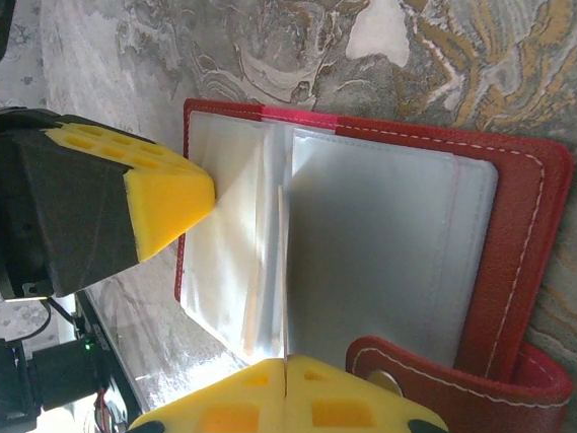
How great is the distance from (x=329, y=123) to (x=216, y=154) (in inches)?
2.37

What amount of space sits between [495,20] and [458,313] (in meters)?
0.063

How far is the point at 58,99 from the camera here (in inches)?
17.79

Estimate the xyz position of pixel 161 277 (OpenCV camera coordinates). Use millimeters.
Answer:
(-83, 40, 256)

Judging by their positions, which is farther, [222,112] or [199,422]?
[222,112]

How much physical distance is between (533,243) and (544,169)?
14 millimetres

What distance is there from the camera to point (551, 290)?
8.0 centimetres

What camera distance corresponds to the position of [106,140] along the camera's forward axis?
0.156 metres

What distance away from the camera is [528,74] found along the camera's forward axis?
79 mm

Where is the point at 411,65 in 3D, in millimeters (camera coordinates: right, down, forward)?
(30, -37, 99)

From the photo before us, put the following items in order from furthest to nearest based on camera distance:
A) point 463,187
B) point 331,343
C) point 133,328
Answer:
point 133,328 → point 331,343 → point 463,187

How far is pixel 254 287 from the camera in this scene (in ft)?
0.484

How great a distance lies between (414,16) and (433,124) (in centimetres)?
2.6

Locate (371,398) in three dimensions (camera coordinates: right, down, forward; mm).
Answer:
(15, 33, 70)

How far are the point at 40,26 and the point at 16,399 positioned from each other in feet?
1.398

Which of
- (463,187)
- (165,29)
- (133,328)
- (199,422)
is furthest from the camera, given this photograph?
(133,328)

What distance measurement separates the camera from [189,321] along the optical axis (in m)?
0.230

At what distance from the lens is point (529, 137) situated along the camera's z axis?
8.0 cm

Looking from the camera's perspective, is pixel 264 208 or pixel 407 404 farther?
pixel 264 208

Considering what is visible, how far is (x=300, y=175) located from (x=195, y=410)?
7.8 centimetres

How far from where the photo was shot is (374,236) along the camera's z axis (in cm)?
10.5

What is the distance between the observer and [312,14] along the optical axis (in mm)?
123
